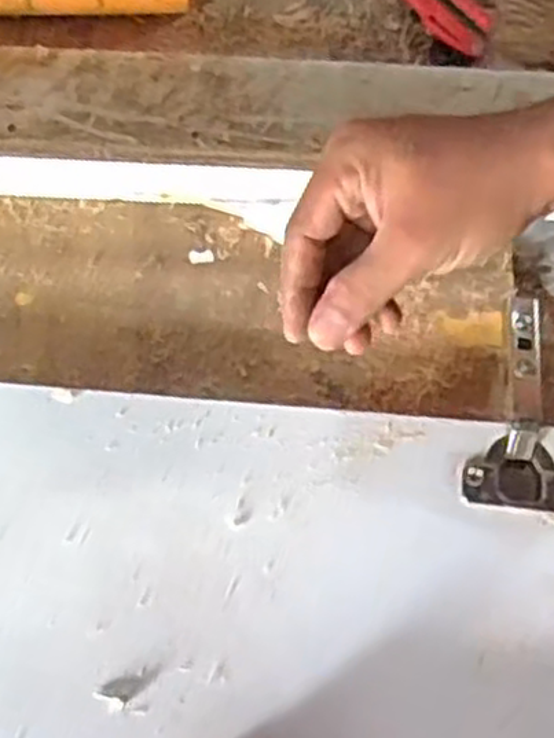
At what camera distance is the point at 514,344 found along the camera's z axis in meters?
0.520

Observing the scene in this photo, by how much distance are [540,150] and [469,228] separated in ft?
0.145

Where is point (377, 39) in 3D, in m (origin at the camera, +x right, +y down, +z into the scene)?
(0.064, -0.211, 0.588)

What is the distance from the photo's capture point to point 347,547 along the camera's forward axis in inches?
19.32

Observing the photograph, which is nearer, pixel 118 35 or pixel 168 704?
pixel 168 704

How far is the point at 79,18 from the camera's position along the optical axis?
1.897 ft

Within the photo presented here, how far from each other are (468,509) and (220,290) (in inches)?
7.01

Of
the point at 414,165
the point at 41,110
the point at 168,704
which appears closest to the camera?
the point at 414,165

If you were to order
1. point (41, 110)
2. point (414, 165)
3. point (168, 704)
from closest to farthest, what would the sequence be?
point (414, 165) → point (168, 704) → point (41, 110)

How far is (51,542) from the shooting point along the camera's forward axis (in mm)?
480

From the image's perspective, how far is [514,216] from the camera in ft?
1.341

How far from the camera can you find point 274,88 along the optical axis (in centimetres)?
55.4

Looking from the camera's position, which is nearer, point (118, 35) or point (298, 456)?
point (298, 456)

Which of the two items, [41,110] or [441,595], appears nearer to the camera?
[441,595]

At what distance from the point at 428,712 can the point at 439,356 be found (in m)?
0.182

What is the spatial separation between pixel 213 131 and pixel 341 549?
0.246 m

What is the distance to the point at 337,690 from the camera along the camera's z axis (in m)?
0.473

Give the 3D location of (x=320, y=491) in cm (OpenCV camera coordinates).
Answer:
(2.2, 6.1, 49.6)

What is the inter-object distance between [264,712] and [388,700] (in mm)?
59

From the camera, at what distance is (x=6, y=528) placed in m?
0.480

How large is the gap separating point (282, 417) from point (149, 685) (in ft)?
0.474

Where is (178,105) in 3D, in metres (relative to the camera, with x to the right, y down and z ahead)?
(-0.059, -0.158, 0.550)

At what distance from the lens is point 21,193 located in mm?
550
